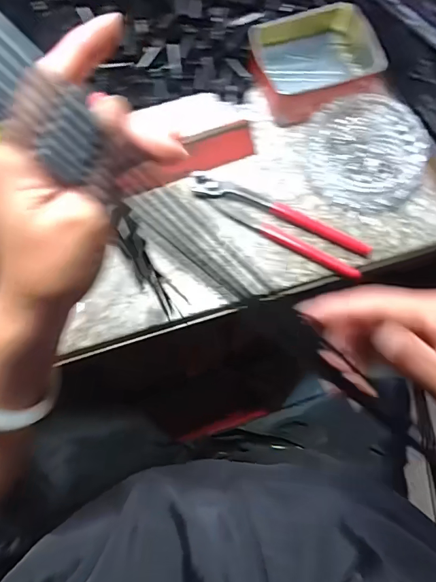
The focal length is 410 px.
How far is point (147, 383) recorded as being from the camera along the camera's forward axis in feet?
2.581

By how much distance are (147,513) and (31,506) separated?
258 millimetres

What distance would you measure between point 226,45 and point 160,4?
9.3 cm

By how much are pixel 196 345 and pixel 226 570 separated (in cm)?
58.8

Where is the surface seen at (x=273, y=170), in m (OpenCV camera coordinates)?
(0.062, -0.134, 0.462)

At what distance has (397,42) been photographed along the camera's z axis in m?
0.480

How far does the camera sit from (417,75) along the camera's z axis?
47.1 cm

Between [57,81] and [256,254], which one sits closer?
[57,81]

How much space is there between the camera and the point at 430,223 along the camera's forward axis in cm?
44.7

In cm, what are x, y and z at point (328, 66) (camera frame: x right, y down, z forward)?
(12.8, -26.0, 48.5)

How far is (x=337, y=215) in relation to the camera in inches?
17.69

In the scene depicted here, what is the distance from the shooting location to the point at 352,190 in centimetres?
43.4

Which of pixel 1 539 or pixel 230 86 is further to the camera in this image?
pixel 230 86

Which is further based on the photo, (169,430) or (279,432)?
(169,430)

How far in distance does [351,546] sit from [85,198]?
10.09 inches

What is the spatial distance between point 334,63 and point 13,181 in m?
0.445

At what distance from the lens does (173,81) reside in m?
0.500

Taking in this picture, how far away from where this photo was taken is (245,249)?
44.5 cm

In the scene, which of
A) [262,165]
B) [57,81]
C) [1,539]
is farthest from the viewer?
[262,165]

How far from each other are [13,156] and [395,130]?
1.359 feet

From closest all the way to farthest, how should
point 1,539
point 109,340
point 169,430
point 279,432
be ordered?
point 1,539, point 109,340, point 279,432, point 169,430

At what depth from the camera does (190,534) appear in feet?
0.848

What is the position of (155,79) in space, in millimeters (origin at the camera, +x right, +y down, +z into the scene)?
(-75, -252, 493)
